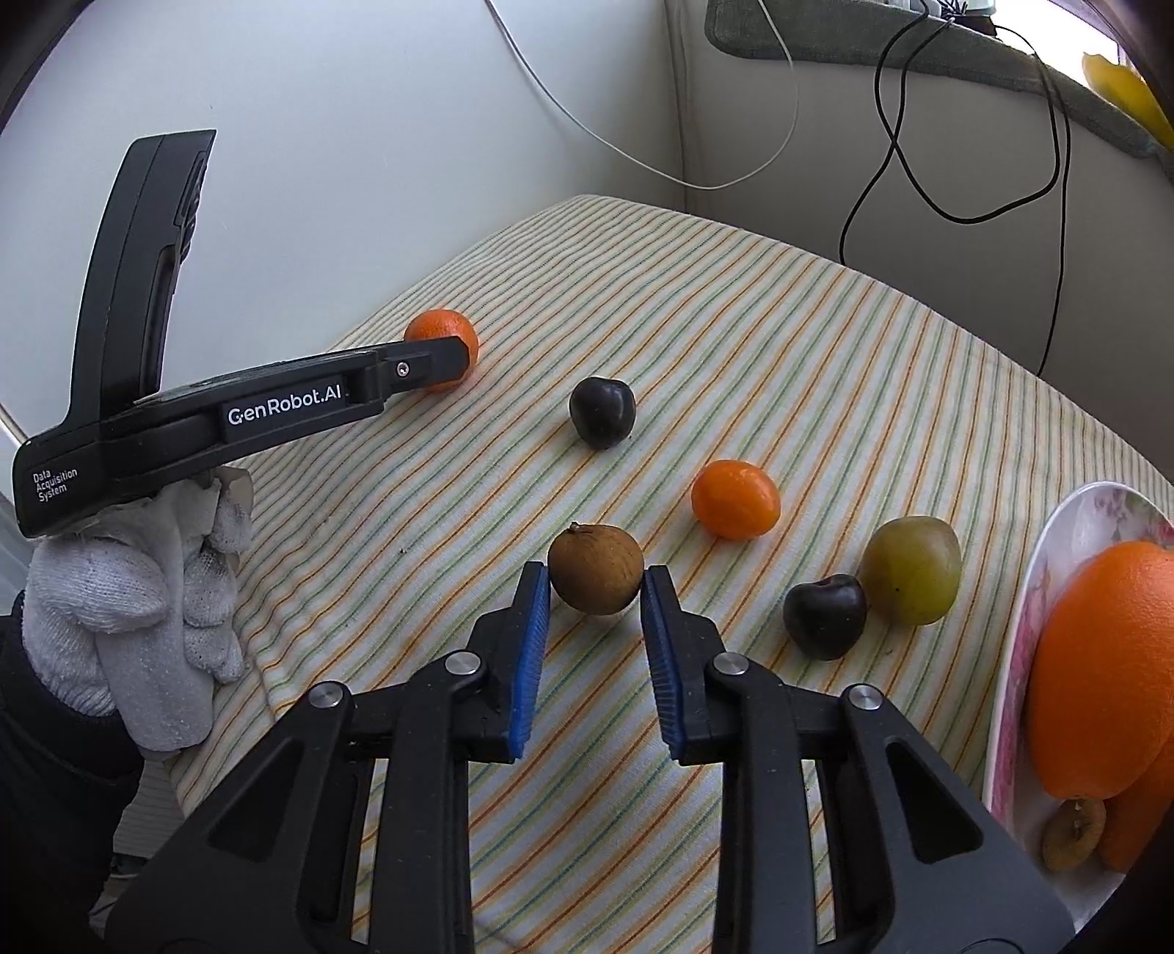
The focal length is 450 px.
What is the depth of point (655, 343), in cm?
19.7
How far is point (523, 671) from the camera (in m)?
0.078
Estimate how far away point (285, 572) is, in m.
0.151
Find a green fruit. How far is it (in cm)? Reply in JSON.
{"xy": [910, 568], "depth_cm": 9.7}
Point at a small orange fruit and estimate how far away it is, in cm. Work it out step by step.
Pixel: (735, 498)
Endpoints: (735, 461), (735, 540)
Apparent span = 540 - 461 = 79 px
Actual span ≈ 2.4 cm
Depth = focal length · actual span / apparent span = 450 · 2.4 / 79 = 13.7 cm
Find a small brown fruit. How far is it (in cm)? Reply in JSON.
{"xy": [593, 561], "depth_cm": 11.3}
